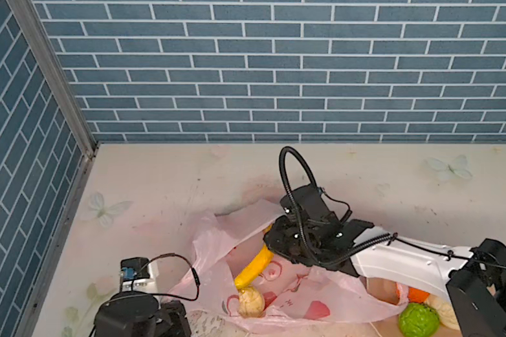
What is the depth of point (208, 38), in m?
1.034
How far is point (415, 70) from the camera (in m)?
1.100
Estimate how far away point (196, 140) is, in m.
1.282
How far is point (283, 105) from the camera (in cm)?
117.6
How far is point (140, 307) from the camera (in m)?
0.559
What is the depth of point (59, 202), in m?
1.144
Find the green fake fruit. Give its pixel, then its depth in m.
(418, 322), 0.861 m
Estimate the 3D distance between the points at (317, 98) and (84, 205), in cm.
60.7
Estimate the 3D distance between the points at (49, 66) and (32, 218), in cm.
33.6
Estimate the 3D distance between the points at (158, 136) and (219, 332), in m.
0.583
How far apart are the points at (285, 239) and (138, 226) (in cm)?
41.1
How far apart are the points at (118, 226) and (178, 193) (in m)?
0.152
